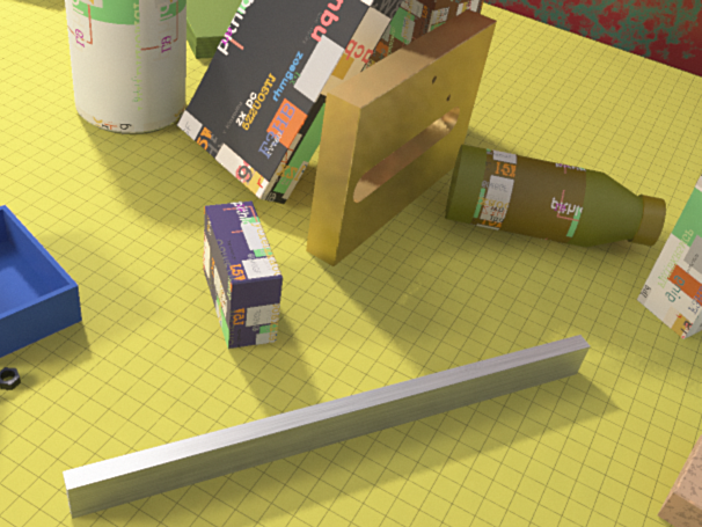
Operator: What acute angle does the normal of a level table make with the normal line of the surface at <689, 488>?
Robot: 0°
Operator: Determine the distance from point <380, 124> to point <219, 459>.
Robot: 191 mm
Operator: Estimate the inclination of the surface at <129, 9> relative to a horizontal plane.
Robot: 90°
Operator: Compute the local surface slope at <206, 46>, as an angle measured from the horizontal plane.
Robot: 90°
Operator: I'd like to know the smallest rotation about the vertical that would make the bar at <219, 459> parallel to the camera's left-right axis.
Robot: 24°
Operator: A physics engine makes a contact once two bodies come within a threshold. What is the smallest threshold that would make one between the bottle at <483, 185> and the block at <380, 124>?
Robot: 10 mm
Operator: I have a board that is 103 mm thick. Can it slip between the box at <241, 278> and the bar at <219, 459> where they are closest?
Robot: no
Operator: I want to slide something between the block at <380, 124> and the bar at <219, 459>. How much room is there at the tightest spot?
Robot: 105 mm
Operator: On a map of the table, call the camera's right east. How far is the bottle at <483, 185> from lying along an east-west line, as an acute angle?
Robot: 9°
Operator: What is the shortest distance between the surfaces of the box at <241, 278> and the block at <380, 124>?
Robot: 37 mm
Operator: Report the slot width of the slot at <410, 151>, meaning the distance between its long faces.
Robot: 19 mm
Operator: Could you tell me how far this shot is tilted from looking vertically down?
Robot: 49°
